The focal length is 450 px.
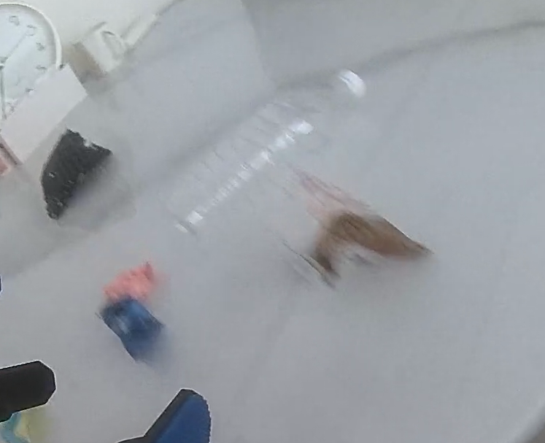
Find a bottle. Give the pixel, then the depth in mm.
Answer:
(264, 152), 467 mm

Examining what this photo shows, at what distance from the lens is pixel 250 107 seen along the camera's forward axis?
1.778ft

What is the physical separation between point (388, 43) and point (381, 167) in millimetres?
241

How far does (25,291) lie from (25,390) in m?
0.416

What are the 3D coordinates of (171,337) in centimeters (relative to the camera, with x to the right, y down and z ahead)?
(-8.6, 9.1, 35.7)

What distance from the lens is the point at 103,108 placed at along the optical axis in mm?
755

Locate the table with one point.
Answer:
(468,371)

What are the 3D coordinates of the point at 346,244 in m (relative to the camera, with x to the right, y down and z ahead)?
(0.046, 0.014, 0.278)

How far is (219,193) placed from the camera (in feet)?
1.476

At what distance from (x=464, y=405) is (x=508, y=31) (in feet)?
1.527

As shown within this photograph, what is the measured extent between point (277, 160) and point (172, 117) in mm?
229

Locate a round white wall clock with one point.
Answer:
(1, 65)

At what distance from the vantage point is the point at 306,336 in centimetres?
30.8

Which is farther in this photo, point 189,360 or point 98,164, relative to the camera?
point 98,164

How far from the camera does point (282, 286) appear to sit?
0.345m

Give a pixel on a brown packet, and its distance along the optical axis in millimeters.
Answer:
(366, 236), 282 millimeters

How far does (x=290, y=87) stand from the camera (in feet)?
1.767

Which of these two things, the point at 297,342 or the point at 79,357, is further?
the point at 79,357

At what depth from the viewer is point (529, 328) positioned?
0.246 meters

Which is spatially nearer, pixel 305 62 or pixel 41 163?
pixel 305 62

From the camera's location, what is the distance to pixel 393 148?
40.0 cm
